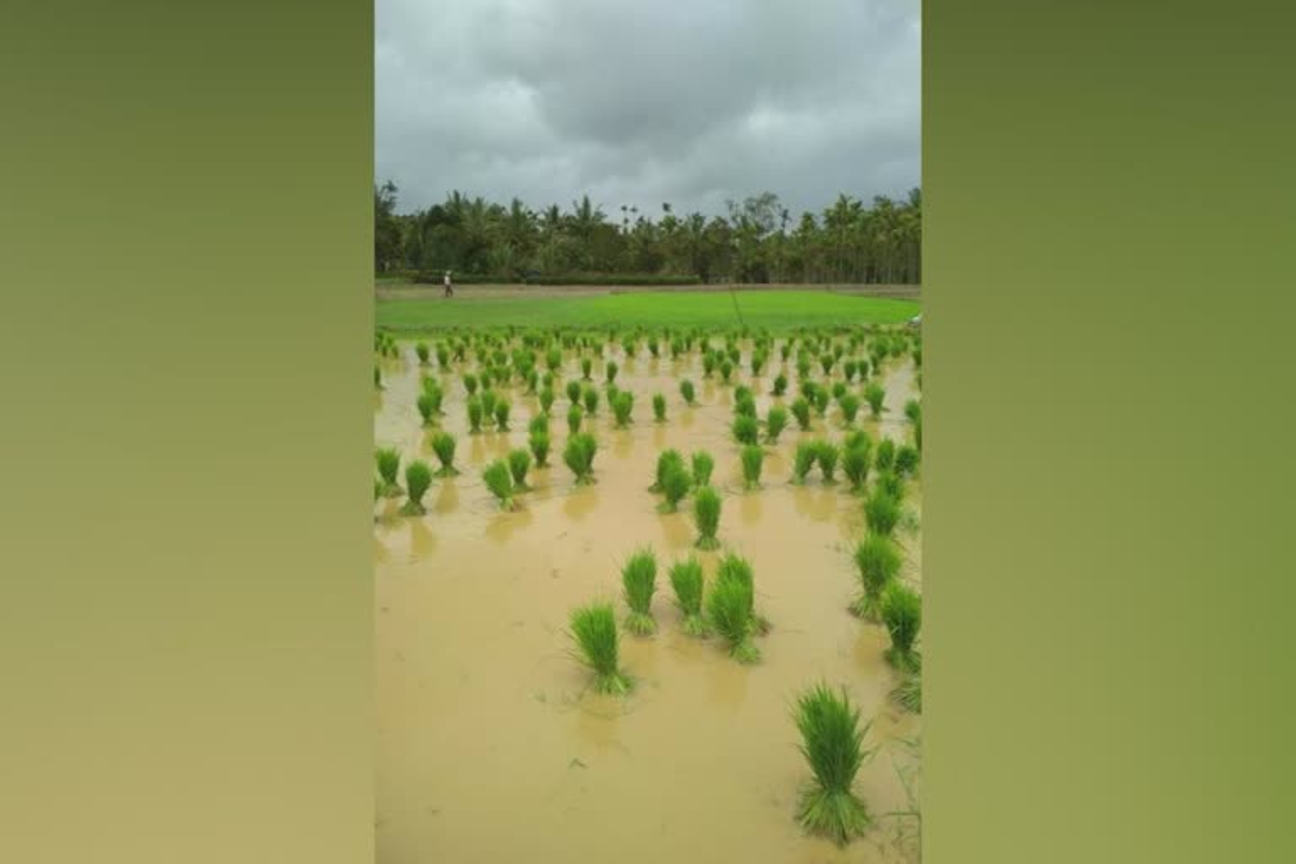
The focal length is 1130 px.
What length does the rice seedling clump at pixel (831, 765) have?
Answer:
0.36 meters
